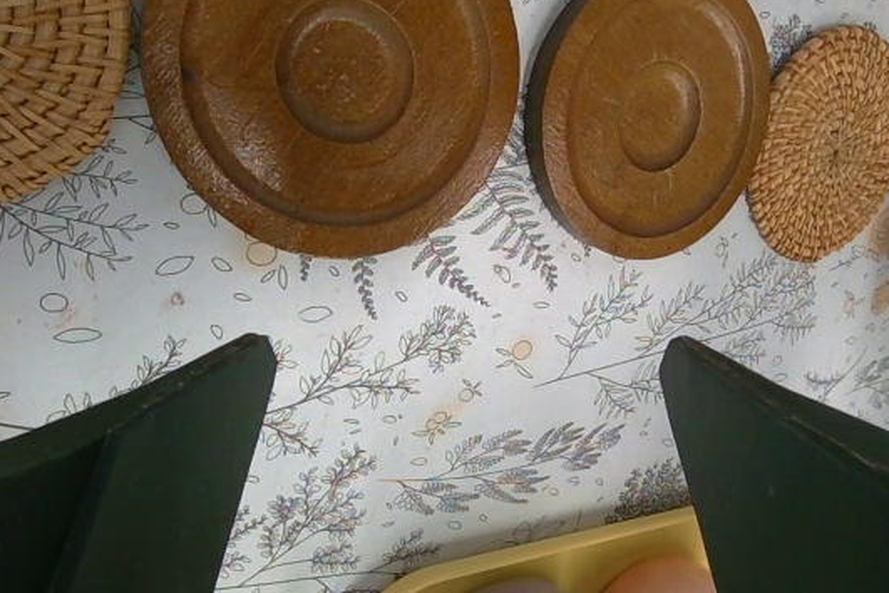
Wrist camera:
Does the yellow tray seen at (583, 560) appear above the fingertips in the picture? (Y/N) N
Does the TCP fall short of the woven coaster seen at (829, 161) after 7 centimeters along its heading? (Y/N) Y
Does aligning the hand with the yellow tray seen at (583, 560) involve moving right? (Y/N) Y
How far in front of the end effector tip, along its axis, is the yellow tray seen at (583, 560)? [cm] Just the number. 0.5
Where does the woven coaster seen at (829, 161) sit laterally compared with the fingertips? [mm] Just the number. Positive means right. 164
